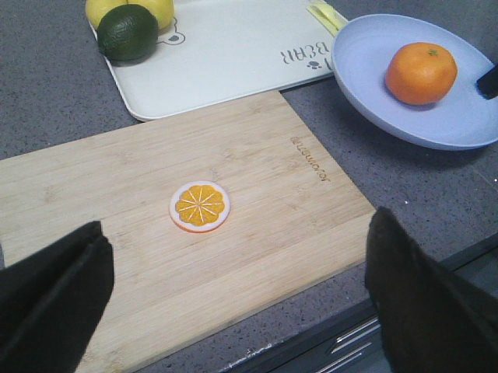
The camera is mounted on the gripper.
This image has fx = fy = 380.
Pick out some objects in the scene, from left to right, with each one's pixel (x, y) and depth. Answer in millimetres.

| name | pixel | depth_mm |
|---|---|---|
| green avocado | [128, 33] | 481 |
| orange slice | [198, 206] | 362 |
| white tray | [214, 51] | 553 |
| wooden cutting board | [296, 221] | 363 |
| yellow-green plastic object | [327, 15] | 619 |
| light blue plate | [362, 50] | 489 |
| orange fruit | [419, 73] | 434 |

